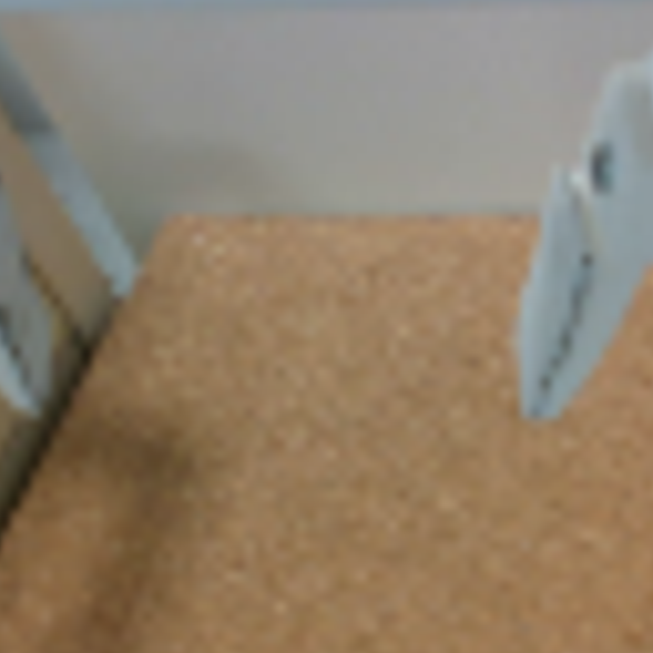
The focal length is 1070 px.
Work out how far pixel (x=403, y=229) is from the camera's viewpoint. It's about 546 mm away.
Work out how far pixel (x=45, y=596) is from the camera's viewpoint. It's about 458 mm away.
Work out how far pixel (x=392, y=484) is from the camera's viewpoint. It's about 448 mm away.
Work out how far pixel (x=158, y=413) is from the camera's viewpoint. It's about 510 mm away.
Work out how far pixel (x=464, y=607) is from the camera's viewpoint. It's about 404 mm away.
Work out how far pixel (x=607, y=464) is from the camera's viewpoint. It's about 427 mm away.
